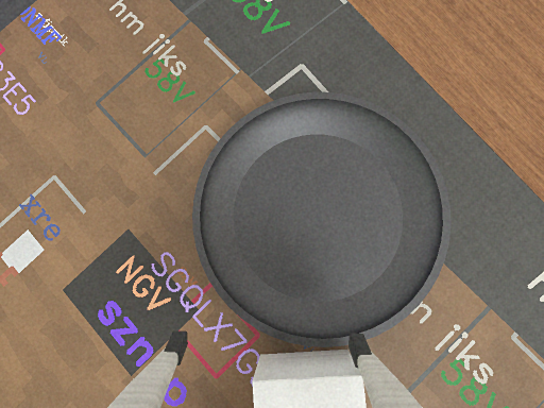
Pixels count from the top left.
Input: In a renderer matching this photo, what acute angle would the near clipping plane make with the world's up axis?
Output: approx. 81 degrees
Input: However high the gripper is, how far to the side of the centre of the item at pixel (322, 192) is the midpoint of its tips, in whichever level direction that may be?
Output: approx. 2.9 inches
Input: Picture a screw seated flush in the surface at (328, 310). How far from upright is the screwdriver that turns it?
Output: approx. 27 degrees
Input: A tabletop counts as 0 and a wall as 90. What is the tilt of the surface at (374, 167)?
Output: approx. 0 degrees
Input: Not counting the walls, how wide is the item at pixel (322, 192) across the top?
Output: approx. 5.8 inches
